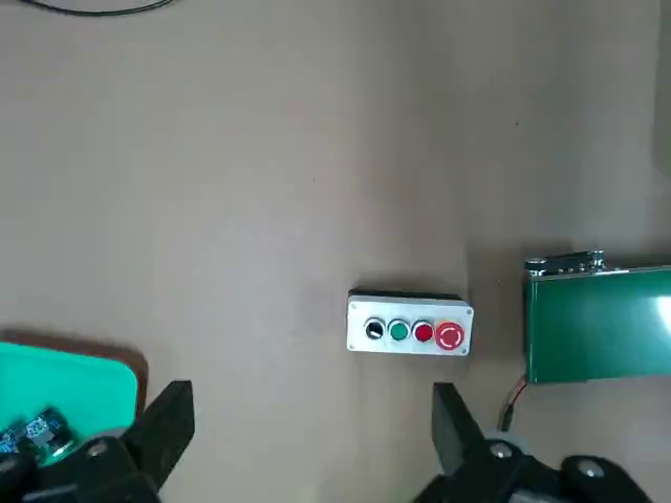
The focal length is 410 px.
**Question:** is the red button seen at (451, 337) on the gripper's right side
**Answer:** Yes

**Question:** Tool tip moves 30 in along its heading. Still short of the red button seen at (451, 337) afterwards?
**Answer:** No

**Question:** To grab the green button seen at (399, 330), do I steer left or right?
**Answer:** right

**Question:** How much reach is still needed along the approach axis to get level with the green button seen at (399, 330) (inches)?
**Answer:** 15.1

